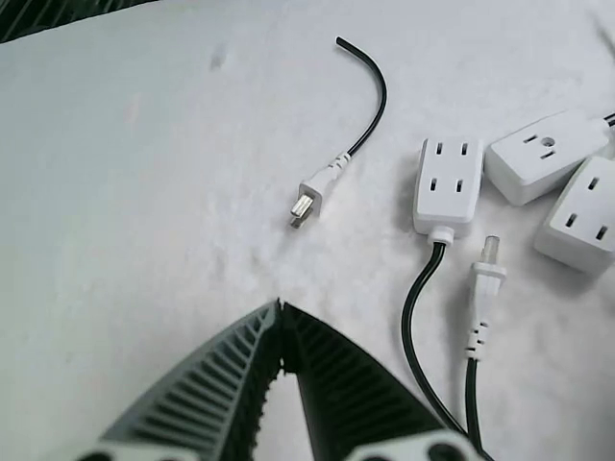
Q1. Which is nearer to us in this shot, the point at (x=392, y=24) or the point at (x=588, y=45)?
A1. The point at (x=588, y=45)

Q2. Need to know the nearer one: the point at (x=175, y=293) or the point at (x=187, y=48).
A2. The point at (x=175, y=293)

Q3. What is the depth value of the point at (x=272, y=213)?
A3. Approx. 215 mm

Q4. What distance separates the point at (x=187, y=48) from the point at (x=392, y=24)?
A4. Approx. 135 mm

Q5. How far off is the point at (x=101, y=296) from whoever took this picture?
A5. Approx. 215 mm

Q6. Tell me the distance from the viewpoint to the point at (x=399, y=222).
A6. Approx. 197 mm

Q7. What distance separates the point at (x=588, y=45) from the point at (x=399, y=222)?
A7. Approx. 134 mm

